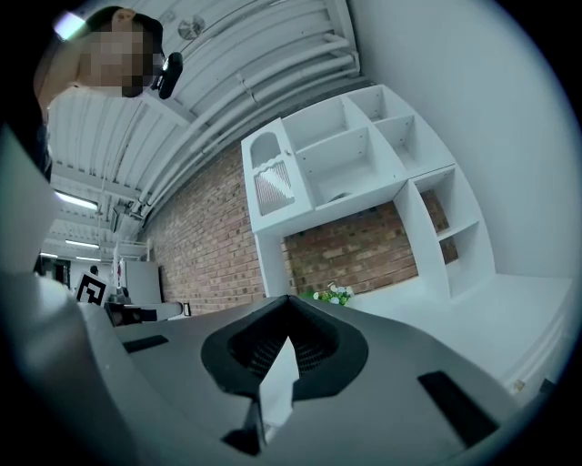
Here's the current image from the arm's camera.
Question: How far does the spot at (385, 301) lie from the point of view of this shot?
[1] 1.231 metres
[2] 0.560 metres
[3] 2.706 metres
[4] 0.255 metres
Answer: [2]

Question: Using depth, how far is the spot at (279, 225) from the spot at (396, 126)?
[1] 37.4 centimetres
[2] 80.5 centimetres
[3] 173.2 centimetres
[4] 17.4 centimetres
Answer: [2]

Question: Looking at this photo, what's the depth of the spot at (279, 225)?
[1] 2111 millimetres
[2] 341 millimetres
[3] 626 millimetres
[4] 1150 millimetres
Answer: [3]

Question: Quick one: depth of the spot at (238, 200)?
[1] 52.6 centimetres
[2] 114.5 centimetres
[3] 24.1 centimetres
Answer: [2]

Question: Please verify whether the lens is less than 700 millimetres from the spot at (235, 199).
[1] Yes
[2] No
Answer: [2]

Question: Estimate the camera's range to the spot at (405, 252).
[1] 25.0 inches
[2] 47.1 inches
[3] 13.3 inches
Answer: [1]

